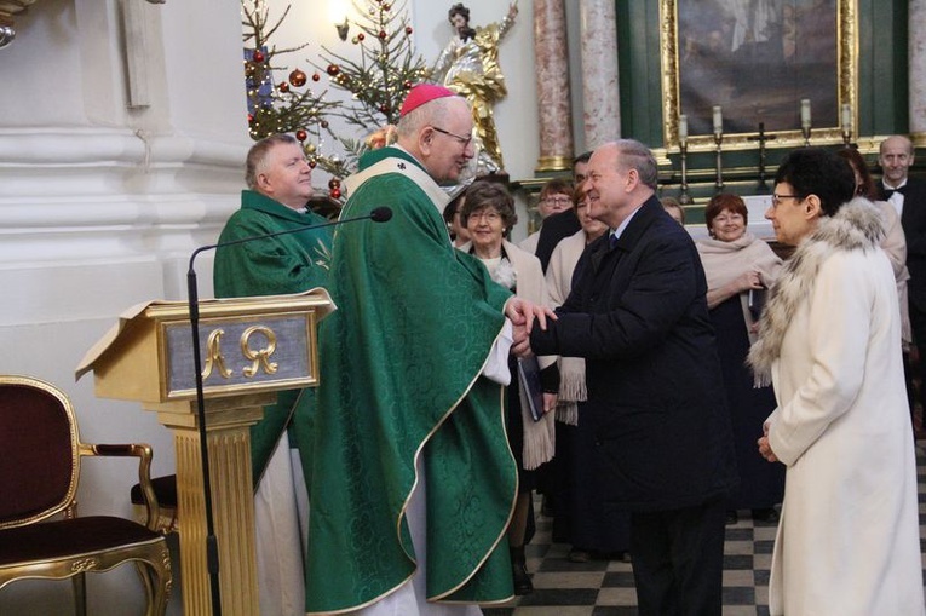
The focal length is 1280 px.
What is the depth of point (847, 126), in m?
11.227
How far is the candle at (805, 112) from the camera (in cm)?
1123.4
